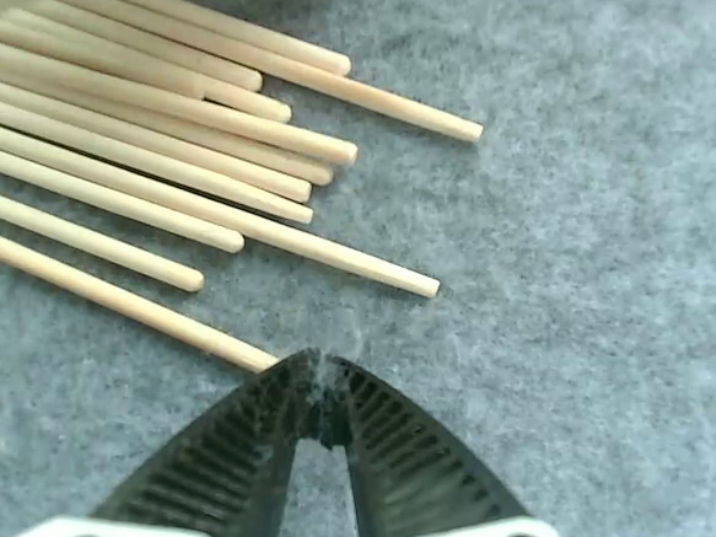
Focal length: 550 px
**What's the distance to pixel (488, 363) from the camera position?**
~5.4 inches

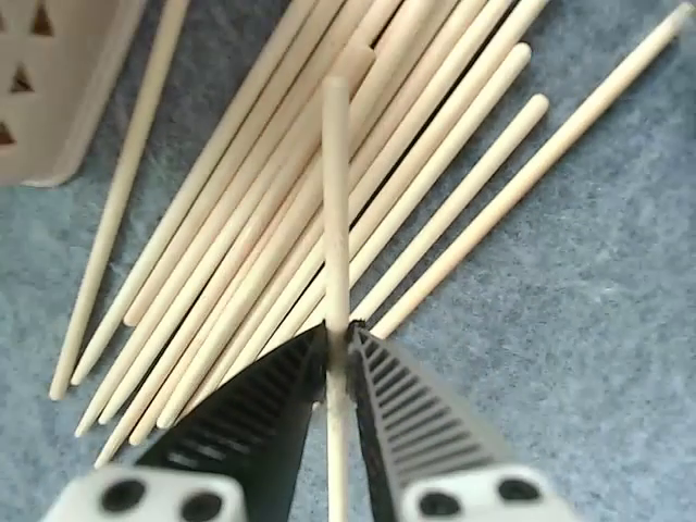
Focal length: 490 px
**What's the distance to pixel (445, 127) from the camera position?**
~5.4 inches

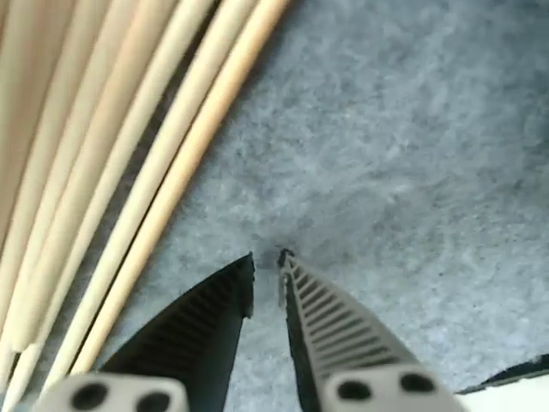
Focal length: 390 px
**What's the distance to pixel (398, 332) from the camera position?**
~6.0 inches

